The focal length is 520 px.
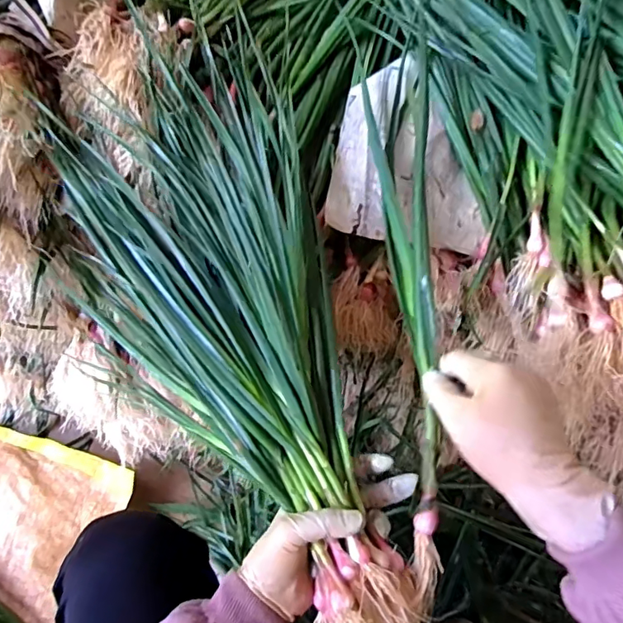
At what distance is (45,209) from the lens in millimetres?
525

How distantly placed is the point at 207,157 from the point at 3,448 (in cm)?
63.3

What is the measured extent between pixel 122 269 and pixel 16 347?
42.0 cm

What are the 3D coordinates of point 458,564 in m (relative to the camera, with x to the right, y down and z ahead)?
(0.204, 0.356, 0.722)

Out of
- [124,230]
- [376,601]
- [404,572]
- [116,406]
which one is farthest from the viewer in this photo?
[116,406]

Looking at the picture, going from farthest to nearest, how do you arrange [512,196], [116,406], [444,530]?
[444,530] > [116,406] > [512,196]

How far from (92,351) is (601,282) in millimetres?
555

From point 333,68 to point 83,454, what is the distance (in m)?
0.667

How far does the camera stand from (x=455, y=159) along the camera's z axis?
56.7cm

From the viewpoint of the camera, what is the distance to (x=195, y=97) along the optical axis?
499 mm

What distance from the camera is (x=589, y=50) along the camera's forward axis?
0.491 m

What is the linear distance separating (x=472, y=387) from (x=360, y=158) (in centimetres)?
26.6

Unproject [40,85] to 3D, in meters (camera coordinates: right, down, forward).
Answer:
(-0.265, -0.218, 0.496)

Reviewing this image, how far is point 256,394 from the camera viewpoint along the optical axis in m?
0.423

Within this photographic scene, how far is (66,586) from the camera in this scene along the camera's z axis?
1.304 ft

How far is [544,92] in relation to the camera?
488 mm

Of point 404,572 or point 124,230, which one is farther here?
point 124,230

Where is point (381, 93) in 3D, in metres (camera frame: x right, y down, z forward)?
(0.068, -0.219, 0.546)

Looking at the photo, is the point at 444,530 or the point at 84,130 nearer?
the point at 84,130

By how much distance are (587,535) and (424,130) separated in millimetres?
338

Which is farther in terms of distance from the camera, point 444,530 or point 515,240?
point 444,530

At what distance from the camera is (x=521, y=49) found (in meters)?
0.521

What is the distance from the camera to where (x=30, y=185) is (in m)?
0.502
